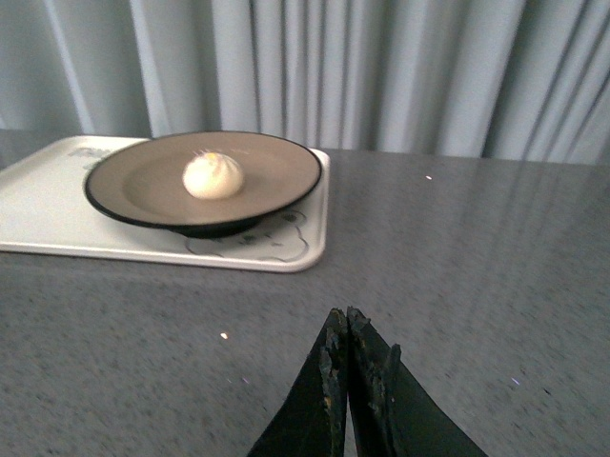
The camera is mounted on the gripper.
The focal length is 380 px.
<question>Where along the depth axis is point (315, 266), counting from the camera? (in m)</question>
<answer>Point (315, 266) sits about 0.336 m away.</answer>
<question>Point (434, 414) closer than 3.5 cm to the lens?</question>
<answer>no</answer>
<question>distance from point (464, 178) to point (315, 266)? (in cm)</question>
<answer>About 29.2 cm apart.</answer>
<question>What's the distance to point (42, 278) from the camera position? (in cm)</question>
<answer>Its depth is about 31.1 cm.</answer>
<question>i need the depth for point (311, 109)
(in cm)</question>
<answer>Point (311, 109) sits about 55.7 cm away.</answer>
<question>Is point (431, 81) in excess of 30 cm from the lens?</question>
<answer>yes</answer>
